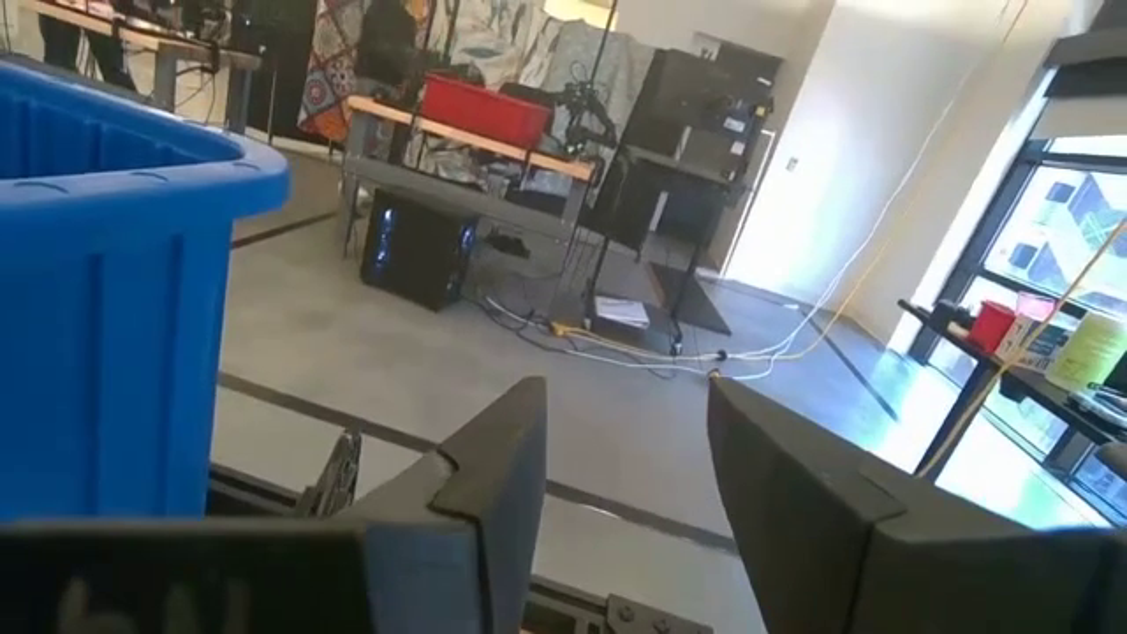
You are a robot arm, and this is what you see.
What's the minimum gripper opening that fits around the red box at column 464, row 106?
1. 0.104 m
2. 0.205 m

2

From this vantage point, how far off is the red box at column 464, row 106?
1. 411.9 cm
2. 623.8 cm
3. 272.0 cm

3

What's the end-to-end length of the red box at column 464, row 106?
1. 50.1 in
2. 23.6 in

2

